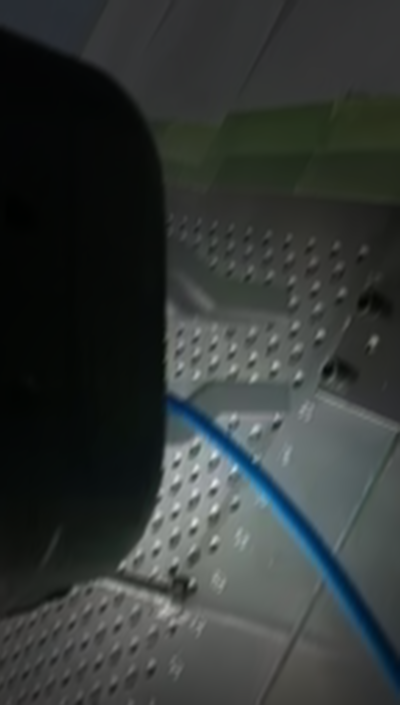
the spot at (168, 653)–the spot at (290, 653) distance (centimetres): 7.5
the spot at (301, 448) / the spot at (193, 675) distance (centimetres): 10.2
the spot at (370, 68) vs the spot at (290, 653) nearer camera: spot at (290, 653)
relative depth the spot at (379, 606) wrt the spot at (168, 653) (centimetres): -8.0
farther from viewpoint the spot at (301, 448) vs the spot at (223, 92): spot at (223, 92)
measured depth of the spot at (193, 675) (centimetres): 33.2
